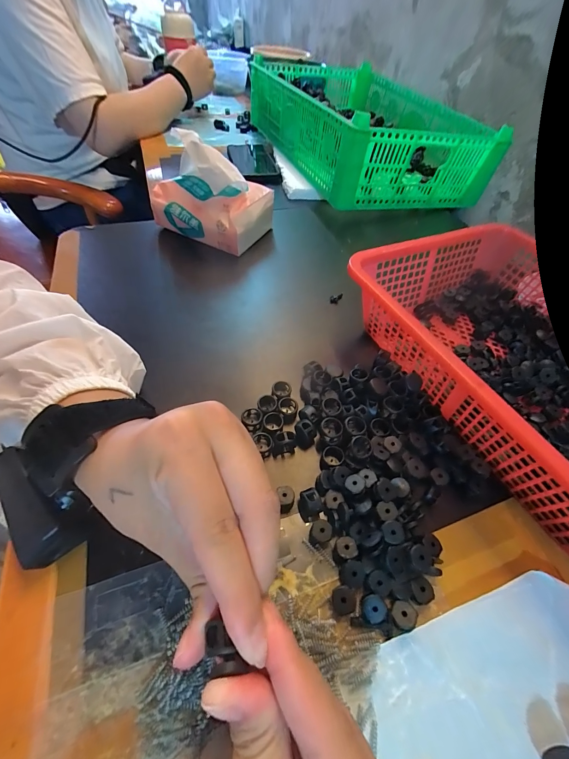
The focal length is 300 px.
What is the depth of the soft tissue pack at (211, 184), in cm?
38.5
